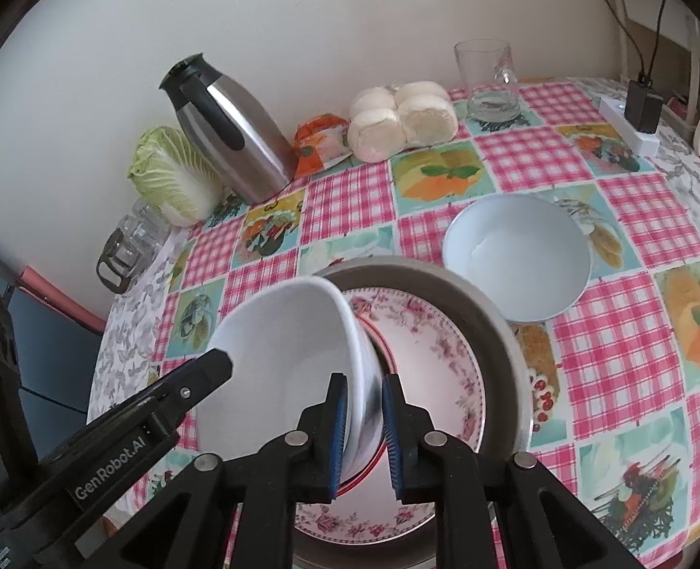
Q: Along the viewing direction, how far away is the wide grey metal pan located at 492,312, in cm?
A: 16.3 centimetres.
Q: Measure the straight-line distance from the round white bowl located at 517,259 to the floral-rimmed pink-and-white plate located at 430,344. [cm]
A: 10.5 centimetres.
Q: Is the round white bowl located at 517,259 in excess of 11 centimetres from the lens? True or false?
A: True.
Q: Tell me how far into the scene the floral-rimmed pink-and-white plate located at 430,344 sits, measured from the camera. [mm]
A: 193 millimetres.
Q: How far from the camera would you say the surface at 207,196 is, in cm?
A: 48.5 centimetres.
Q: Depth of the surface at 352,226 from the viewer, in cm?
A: 34.1 centimetres.
